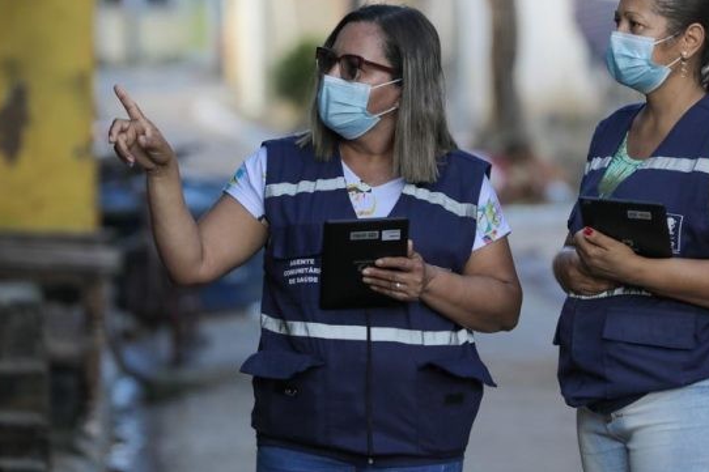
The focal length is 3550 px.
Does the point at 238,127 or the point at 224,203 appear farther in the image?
the point at 238,127

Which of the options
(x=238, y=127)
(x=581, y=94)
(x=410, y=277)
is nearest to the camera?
(x=410, y=277)

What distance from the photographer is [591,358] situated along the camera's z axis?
8070 mm

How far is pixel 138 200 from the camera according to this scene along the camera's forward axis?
26.0 meters

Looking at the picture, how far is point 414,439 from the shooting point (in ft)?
26.0

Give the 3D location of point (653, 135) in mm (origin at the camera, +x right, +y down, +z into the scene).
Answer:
(694, -234, 8239)

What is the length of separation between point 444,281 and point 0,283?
30.1 feet

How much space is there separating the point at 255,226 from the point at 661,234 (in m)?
1.05

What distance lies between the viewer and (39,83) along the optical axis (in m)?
20.2

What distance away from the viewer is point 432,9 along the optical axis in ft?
189

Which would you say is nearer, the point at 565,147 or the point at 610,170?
the point at 610,170

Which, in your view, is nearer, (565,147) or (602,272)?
(602,272)

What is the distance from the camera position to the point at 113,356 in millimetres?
22355

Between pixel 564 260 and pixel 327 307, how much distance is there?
0.69m

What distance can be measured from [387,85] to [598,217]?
607 mm

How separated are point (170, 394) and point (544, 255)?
447 inches

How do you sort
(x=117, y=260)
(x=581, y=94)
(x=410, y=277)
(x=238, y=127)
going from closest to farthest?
(x=410, y=277) < (x=117, y=260) < (x=581, y=94) < (x=238, y=127)

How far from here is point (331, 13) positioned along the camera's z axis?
71.3 meters

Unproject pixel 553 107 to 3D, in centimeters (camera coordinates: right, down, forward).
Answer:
(282, -181, 5014)

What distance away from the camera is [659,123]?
8.23 m

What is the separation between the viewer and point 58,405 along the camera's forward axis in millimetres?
17996

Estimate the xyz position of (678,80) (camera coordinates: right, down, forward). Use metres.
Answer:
(0.75, -0.36, 8.18)

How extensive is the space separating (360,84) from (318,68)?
0.82 ft
